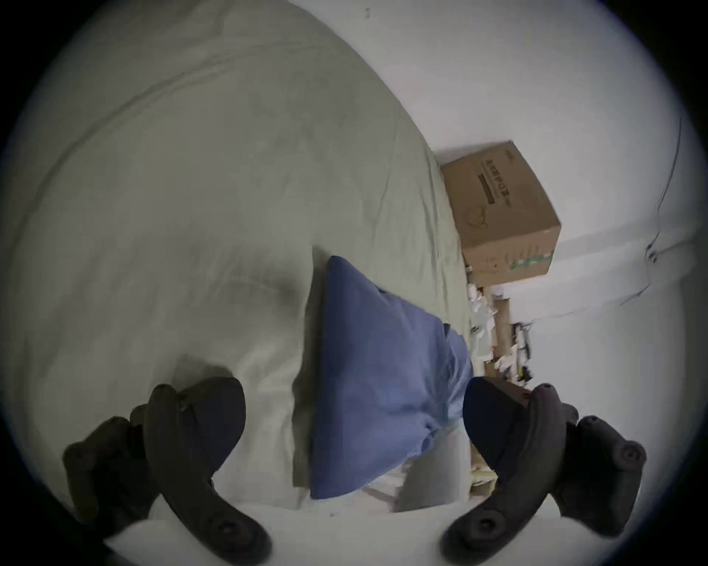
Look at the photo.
Input: is pixel 508,146 behind pixel 241,237 depth-wise
Answer yes or no.
Output: Yes
Input: Tell me the distance from the viewpoint to pixel 201,439. Measure in m.
Output: 0.043 m from the camera.
Input: Depth-wise, which is further back, pixel 341,304 or pixel 407,105?
Output: pixel 407,105
Input: Say the depth of pixel 497,263. Measure in m.
Output: Looks like 0.895 m.
Input: Looking at this photo, what's the depth of pixel 299,323 in m?
Output: Pixel 299,323 sits about 0.125 m away.
Input: Give me the direct distance from pixel 299,323 to pixel 241,237. Measure in m.
Output: Straight line: 0.062 m.
